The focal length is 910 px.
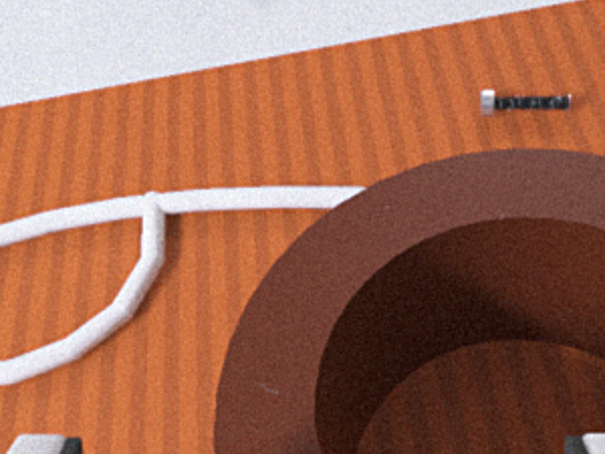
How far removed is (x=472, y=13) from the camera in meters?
0.29

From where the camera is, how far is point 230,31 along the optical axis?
0.31m

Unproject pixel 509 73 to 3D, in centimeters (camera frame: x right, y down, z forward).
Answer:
(6.2, -4.6, 27.1)

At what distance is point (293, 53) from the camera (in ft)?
0.96

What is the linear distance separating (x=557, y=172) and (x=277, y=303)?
0.208 ft

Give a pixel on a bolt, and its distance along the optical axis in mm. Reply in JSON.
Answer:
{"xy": [521, 103], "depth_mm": 257}

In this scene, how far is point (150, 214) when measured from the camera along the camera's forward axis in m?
0.25

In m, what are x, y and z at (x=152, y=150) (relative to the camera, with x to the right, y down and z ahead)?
(-0.046, -0.023, 0.276)

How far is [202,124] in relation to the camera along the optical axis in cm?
28.0

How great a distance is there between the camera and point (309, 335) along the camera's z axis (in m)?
0.17

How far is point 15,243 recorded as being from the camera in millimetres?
261

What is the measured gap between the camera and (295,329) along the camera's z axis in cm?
17.3

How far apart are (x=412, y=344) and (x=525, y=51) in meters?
0.11
